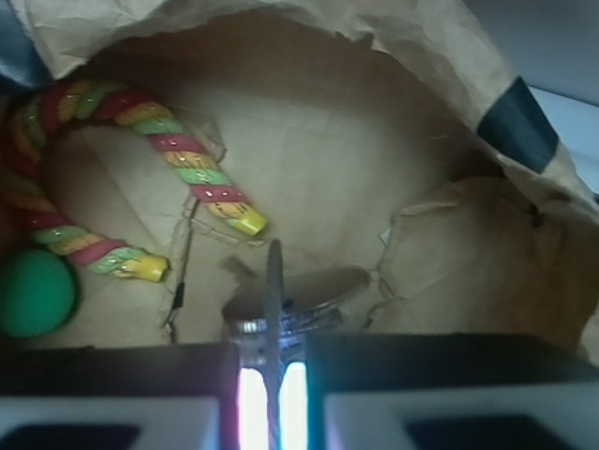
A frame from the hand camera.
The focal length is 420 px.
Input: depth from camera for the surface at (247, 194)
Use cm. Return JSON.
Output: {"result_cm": 21.1}
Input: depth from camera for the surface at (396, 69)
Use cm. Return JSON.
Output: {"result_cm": 18.7}
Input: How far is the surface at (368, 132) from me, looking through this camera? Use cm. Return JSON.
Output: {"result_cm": 21.0}
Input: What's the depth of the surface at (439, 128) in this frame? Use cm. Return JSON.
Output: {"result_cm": 21.0}
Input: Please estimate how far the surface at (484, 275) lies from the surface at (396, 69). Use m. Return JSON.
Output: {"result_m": 0.114}
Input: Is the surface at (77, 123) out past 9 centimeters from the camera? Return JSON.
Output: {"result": true}
